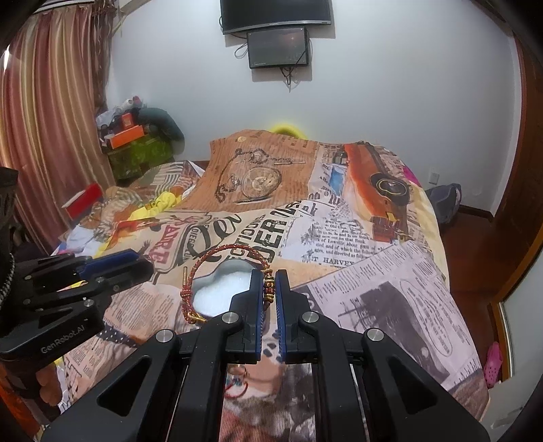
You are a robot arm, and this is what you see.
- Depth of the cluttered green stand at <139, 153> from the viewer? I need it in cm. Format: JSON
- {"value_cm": 134.8}
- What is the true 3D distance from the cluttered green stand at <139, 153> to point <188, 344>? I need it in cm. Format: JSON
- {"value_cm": 169.7}
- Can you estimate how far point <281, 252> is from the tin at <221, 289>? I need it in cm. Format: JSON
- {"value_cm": 12.1}
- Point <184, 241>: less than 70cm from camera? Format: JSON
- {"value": true}
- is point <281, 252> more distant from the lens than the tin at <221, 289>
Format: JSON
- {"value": true}
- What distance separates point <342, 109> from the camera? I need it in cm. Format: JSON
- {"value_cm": 119.4}
